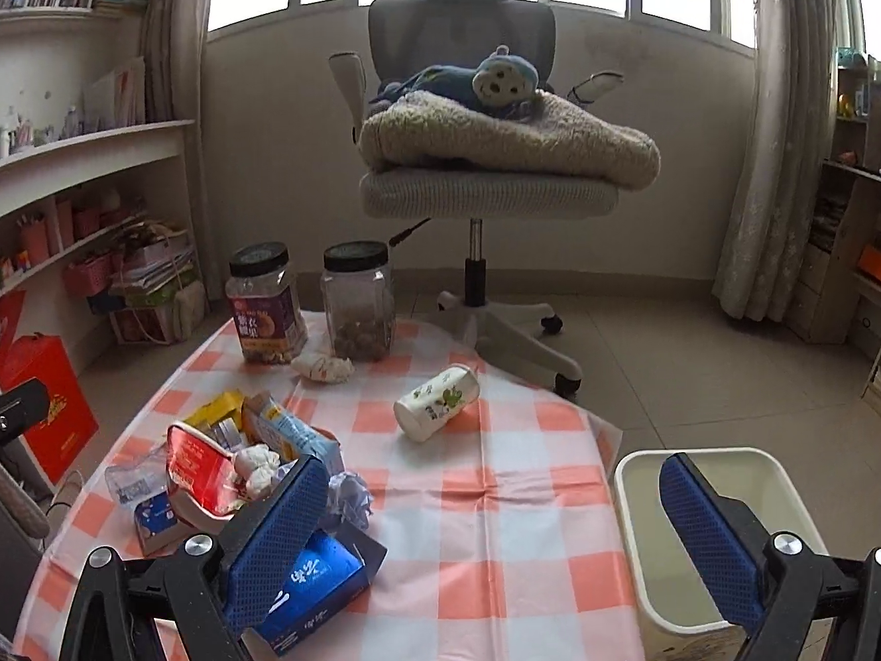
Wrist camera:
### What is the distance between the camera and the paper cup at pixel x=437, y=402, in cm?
The range from the camera to the paper cup at pixel x=437, y=402 is 42.4cm.

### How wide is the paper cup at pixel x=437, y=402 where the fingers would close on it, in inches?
The paper cup at pixel x=437, y=402 is roughly 2.0in across.

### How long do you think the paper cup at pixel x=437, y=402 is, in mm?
The longest measurement of the paper cup at pixel x=437, y=402 is around 101mm.

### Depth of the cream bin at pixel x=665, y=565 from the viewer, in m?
The cream bin at pixel x=665, y=565 has a depth from the camera of 0.485m.

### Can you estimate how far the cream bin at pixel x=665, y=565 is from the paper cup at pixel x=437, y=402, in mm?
The direct distance between the paper cup at pixel x=437, y=402 and the cream bin at pixel x=665, y=565 works out to 397mm.

